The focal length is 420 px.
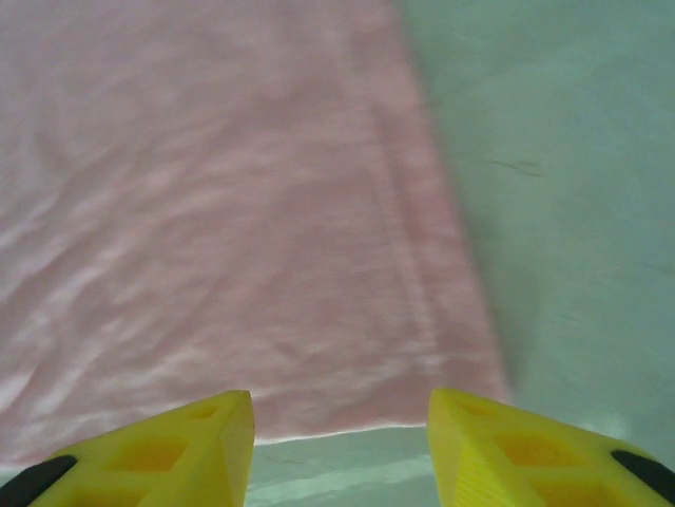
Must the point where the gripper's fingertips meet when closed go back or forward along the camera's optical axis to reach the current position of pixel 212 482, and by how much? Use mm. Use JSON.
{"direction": "back", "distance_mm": 27}

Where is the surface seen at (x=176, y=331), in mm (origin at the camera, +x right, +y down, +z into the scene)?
(-66, 32, 176)

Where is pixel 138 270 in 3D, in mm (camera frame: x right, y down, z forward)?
(-85, 7, 181)

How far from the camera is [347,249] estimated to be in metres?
0.155

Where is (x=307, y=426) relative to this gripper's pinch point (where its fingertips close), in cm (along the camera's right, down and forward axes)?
(-1.1, 3.2, 6.9)

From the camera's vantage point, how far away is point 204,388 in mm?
173

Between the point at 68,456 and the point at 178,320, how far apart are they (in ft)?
0.375

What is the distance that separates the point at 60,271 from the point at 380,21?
0.175 metres

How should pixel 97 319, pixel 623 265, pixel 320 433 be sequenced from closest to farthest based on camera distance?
pixel 623 265
pixel 320 433
pixel 97 319

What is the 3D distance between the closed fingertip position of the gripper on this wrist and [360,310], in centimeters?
6.4

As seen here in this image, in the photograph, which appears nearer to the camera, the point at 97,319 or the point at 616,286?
the point at 616,286

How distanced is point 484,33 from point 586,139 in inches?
1.97

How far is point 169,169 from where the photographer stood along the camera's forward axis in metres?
0.176

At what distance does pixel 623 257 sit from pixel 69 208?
225 mm

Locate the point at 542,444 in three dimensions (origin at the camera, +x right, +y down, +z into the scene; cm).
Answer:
(3.6, 3.2, 6.9)

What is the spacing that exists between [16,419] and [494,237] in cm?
23.5

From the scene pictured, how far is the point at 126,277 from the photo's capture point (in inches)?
7.20

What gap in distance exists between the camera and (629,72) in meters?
0.131

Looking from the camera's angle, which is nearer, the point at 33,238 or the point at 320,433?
the point at 320,433

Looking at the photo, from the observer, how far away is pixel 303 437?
0.162 meters

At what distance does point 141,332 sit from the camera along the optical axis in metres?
0.181

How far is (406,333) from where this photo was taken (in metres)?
0.150

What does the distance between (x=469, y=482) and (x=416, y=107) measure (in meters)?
0.122

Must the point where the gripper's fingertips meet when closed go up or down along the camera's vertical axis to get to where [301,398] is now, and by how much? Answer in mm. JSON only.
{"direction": "down", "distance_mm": 21}

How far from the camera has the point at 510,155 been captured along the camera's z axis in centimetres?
14.1

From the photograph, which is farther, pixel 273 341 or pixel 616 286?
pixel 273 341

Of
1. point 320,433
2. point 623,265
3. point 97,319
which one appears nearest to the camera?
point 623,265
